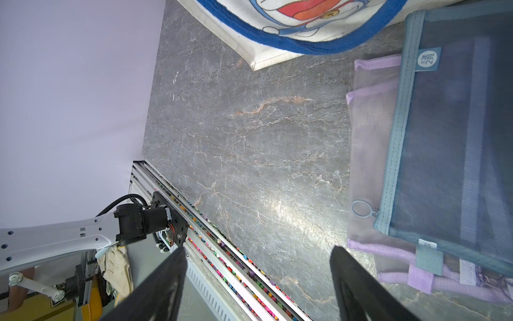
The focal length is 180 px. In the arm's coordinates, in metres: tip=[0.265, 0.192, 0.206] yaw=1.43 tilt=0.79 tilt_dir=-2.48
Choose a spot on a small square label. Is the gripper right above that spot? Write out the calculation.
Small square label: at (428, 58)
Spot straight below the gripper: (339, 202)
Gap right in the image ≈ 0.094 m
Gap up in the image ≈ 0.153 m
Image right, in the arm's axes = (cos(yaw), sin(yaw)) = (cos(1.43), sin(1.43)) = (0.140, 0.990)
Image up, in the arm's axes = (-sin(yaw), cos(yaw)) = (-0.990, 0.140)
Move = gap right · image right + gap up · image up = 0.094 · (0.140, 0.990) + 0.153 · (-0.990, 0.140) = (-0.138, 0.114) m
Goal = tip + move = (0.265, 0.192) + (-0.138, 0.114) = (0.127, 0.306) m
Length of the move = √((-0.138)² + 0.114²) = 0.179 m
Lined up (within 0.02 m)? 0.179 ≥ 0.02, so no
